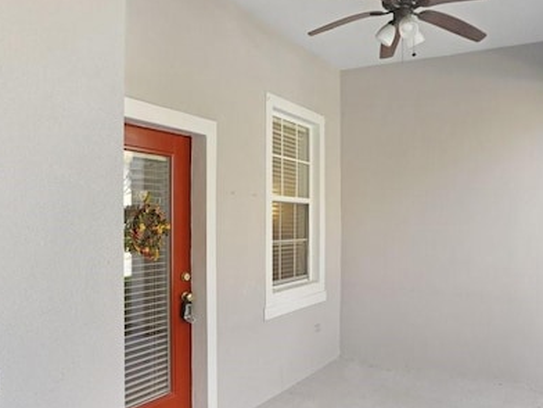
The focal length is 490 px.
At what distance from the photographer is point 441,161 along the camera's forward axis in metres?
4.45

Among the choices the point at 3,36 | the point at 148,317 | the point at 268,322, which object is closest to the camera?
the point at 3,36

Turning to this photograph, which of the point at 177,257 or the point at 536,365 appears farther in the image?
the point at 536,365

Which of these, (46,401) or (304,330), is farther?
(304,330)

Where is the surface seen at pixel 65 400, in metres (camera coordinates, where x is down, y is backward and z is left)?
(0.62, -1.60, 0.64)

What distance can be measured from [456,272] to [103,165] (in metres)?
3.53

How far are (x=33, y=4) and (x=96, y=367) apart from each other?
3.78 ft

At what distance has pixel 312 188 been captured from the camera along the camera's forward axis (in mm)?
4674

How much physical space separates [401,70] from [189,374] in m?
3.28

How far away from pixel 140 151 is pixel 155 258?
628mm

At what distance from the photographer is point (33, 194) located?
5.06ft

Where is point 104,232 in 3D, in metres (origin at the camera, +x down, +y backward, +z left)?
(0.10, -1.74, 0.56)

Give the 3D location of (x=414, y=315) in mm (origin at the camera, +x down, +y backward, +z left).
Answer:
(1054, -4538, -1356)

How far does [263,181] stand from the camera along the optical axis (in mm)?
3873

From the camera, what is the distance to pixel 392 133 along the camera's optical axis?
469 cm

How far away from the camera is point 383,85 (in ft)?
15.6

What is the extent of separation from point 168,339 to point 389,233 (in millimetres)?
2418

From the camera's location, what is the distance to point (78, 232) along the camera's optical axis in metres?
1.66

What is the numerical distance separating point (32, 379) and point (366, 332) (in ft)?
12.3

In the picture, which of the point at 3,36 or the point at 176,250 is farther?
the point at 176,250

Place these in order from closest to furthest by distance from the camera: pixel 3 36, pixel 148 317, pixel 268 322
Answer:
pixel 3 36 → pixel 148 317 → pixel 268 322

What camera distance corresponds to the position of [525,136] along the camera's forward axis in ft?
13.3

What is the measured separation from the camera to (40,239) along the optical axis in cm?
155
